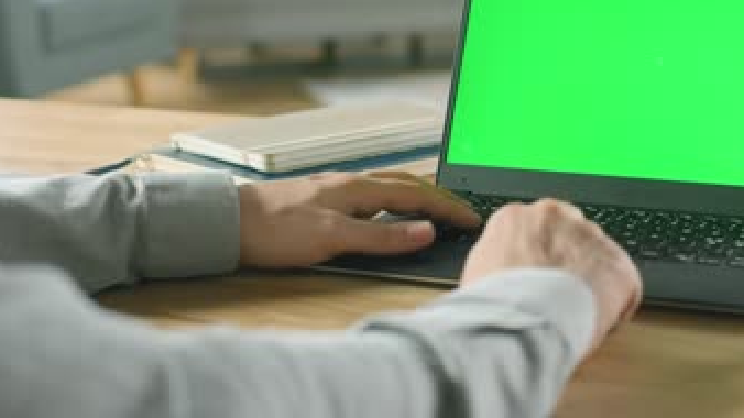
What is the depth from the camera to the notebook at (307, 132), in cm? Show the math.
Edges: (188, 152), (443, 113)
Actual size parallel to the image plane ≈ 21.7 cm
Apparent size = √((443 - 188)² + (152 - 113)²) = 258 px
Focal length ≈ 1560 px
Depth = focal length × actual size / apparent size = 1560 × 21.7 / 258 = 131.2 cm
